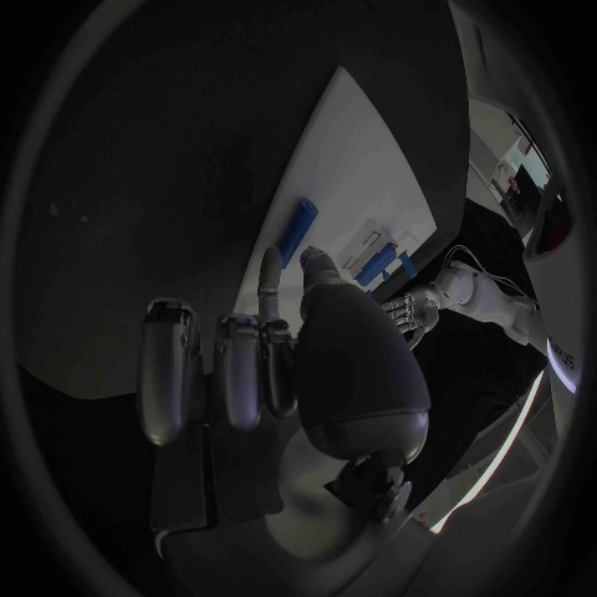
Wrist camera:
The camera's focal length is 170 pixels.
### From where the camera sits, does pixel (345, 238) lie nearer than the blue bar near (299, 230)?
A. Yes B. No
B.

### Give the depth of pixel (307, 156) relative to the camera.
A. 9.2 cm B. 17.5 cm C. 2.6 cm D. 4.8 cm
A.

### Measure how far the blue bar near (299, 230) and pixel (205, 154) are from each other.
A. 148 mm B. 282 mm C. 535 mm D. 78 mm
D.

